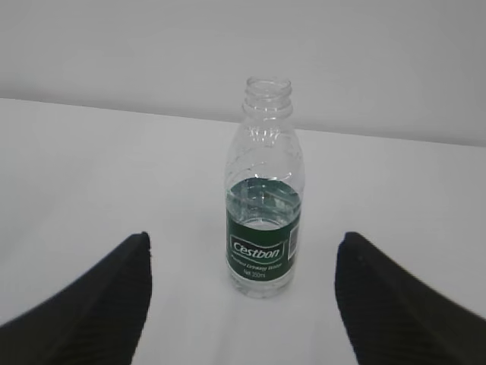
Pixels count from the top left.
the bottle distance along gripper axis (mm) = 126
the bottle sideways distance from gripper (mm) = right by 18
